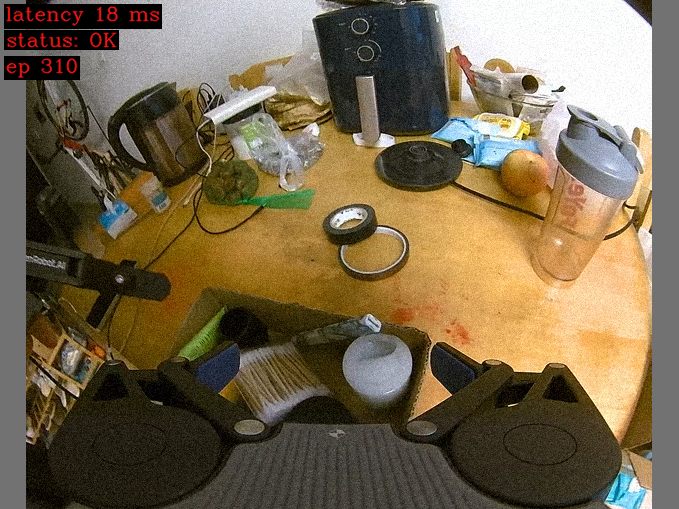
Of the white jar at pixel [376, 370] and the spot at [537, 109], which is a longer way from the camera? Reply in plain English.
The spot at [537, 109].

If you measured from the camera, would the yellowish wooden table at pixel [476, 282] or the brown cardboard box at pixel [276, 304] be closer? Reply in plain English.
The brown cardboard box is closer to the camera.

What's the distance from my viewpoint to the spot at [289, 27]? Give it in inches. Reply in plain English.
I'd estimate 28.1 in.

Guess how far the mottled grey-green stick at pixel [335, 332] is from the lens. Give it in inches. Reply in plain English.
10.2 in, roughly.

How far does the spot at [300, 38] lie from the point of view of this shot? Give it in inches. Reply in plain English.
Roughly 29.1 in.

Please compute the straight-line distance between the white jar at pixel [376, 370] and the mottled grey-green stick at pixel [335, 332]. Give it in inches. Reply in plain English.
~2.3 in

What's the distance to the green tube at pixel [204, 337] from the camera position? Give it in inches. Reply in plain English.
11.1 in or so.

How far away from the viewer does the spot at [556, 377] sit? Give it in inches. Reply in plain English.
2.9 in.

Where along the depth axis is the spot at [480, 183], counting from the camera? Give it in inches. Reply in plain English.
16.5 in, roughly.

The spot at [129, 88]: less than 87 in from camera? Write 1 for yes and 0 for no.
1

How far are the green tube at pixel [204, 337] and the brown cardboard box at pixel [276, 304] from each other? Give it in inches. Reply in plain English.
Approximately 3.6 in.

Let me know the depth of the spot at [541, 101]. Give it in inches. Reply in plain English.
14.8 in from the camera.

